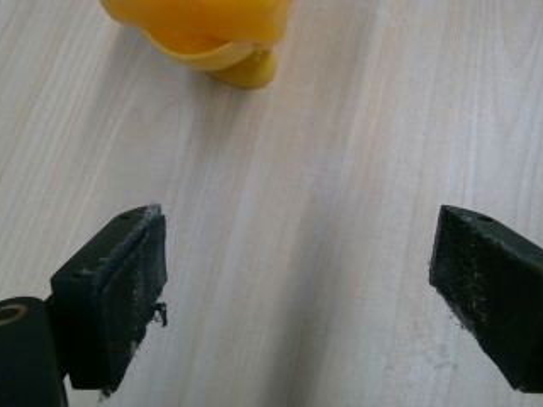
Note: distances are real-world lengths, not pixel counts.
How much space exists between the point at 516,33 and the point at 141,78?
0.200 meters

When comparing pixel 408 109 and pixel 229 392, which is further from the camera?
pixel 408 109

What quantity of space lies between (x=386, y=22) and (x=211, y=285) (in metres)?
0.165

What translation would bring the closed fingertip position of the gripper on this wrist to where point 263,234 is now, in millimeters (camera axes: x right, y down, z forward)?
(-12, 8, 65)

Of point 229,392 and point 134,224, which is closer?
point 134,224

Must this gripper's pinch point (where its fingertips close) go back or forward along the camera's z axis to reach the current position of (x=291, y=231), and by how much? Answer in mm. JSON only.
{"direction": "forward", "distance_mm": 64}

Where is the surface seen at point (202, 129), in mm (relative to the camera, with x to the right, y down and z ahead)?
(-36, -39, 193)

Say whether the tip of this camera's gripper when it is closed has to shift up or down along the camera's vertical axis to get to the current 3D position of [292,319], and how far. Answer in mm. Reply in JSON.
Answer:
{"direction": "down", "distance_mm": 46}

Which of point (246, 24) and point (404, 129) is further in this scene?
point (404, 129)

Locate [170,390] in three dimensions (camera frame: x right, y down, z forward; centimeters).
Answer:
(-4.6, 8.5, 16.6)

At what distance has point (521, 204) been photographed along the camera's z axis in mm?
172

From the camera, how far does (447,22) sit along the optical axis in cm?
19.5

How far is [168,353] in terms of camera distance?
0.170 metres

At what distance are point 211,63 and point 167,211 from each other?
3.00 inches

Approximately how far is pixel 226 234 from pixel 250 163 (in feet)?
0.124

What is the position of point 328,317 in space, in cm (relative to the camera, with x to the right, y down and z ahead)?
(2.6, 5.2, 16.8)

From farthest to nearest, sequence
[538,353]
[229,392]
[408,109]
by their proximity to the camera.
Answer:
[408,109]
[229,392]
[538,353]

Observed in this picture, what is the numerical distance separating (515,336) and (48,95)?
0.235 meters

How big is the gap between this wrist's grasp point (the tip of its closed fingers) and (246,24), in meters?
0.072

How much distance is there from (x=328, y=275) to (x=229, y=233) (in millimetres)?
51

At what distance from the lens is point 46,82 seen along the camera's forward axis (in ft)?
0.678

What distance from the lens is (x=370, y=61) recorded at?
0.635 feet

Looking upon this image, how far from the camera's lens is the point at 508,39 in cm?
19.0

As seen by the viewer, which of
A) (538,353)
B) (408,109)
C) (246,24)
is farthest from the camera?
(408,109)

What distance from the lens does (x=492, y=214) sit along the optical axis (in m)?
0.172

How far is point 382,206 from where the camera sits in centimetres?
17.7

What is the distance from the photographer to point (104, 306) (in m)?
0.065
